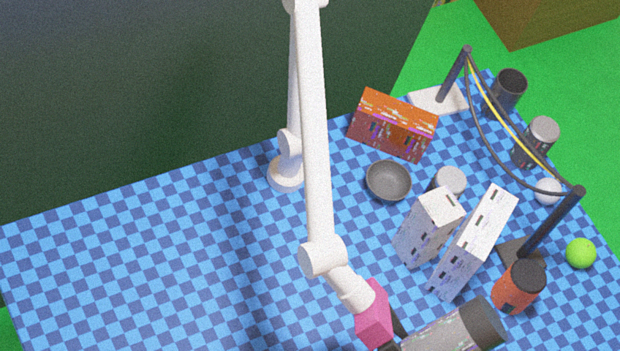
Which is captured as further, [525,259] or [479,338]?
[525,259]

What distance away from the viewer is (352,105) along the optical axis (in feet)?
8.504

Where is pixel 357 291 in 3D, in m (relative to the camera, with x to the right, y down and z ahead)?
(0.076, 0.185, 1.533)

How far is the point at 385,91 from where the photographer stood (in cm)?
261.7

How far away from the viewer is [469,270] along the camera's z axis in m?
1.741

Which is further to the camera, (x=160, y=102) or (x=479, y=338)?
(x=160, y=102)

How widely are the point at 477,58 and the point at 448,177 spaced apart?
5.613 feet

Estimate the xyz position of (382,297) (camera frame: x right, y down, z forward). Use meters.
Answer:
(0.121, 0.203, 1.596)

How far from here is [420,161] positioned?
201.8 centimetres

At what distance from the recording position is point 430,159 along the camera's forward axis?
2026mm

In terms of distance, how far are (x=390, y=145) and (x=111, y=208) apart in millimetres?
580

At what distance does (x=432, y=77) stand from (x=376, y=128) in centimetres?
146.7

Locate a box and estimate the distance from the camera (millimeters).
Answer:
[471, 243], 1711 millimeters

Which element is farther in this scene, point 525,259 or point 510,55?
point 510,55

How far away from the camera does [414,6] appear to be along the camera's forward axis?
2295 millimetres

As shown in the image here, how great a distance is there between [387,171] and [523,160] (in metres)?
0.297

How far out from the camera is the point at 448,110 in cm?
208.2

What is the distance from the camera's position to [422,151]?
1965 mm
